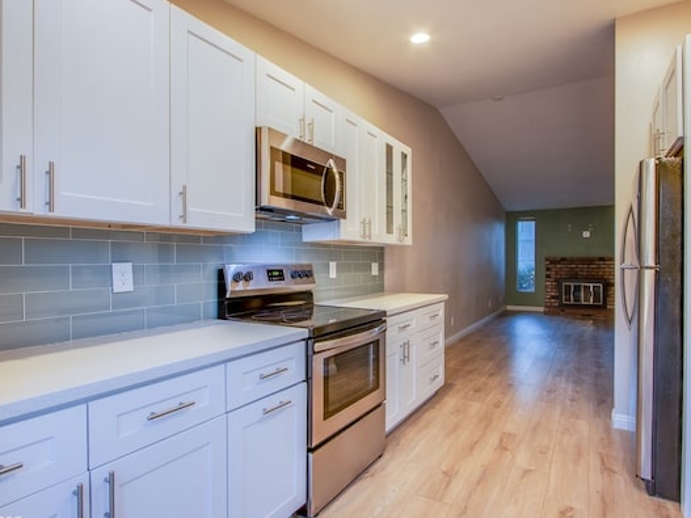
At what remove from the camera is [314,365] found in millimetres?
1846

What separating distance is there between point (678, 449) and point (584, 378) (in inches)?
85.2

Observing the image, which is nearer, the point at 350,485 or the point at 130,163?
the point at 130,163

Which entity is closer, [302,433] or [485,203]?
[302,433]

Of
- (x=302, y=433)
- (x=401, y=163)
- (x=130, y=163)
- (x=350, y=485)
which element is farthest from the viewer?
(x=401, y=163)

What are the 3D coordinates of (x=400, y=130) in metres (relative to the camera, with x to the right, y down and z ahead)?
(0.60, -1.38, 4.26)

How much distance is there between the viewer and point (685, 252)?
5.68 feet

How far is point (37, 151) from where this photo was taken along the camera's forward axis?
1.26 metres

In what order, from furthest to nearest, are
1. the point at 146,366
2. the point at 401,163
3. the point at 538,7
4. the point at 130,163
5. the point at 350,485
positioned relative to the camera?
the point at 401,163
the point at 538,7
the point at 350,485
the point at 130,163
the point at 146,366

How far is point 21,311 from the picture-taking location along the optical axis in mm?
1485

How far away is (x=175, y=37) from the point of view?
65.1 inches

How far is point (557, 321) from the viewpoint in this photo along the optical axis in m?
7.31

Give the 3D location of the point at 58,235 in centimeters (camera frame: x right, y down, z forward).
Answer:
(-108, -9, 157)

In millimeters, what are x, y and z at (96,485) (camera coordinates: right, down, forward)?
(-666, 610, 1114)

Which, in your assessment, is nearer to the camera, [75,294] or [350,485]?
[75,294]

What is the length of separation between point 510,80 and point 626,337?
8.86 feet

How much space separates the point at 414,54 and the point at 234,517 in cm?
345

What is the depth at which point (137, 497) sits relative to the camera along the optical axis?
121cm

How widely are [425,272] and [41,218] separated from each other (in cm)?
397

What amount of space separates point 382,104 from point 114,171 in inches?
119

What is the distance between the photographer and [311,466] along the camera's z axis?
6.07 feet

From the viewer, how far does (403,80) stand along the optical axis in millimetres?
3982

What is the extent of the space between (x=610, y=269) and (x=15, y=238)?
9.52m
